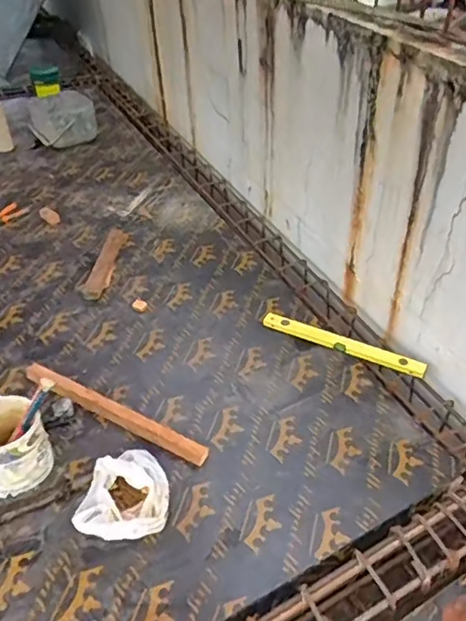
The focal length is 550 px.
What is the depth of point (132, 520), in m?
1.375
